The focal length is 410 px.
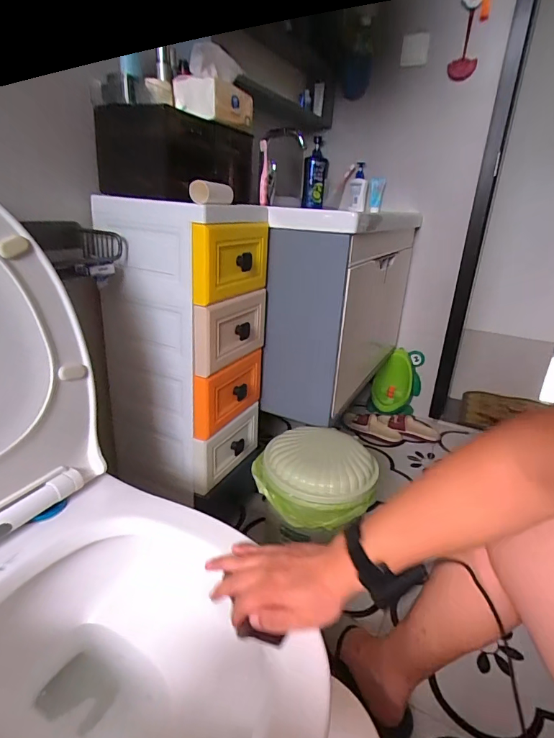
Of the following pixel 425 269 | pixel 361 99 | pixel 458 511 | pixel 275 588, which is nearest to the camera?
pixel 458 511

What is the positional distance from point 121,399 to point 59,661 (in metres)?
0.502

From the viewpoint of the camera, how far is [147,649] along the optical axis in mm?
550

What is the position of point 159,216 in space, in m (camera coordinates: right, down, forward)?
(-0.212, -0.276, 0.733)

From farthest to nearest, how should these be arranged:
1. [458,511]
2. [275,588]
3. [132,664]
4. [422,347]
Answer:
[422,347], [132,664], [275,588], [458,511]

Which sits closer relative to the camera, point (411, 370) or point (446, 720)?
point (446, 720)

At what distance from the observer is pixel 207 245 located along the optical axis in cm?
73.1

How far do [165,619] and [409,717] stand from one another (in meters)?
0.481

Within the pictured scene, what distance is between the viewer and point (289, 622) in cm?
43.6

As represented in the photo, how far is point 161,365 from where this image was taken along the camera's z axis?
2.835 feet

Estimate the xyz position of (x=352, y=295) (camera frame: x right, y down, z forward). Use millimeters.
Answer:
(266, -258, 1421)

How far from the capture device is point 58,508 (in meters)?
0.582

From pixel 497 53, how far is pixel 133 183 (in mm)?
1635

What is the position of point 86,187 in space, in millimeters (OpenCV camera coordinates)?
(-379, -362, 808)

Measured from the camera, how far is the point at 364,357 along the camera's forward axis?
1.682m

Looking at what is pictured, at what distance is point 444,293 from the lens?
1.708m

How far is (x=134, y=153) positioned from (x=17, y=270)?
13.62 inches

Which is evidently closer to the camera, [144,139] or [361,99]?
[144,139]

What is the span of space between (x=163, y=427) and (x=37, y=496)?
0.369 m

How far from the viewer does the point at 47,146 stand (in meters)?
0.766

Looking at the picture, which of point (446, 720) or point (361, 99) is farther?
point (361, 99)

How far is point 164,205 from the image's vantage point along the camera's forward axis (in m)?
0.719

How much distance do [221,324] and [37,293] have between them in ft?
1.151
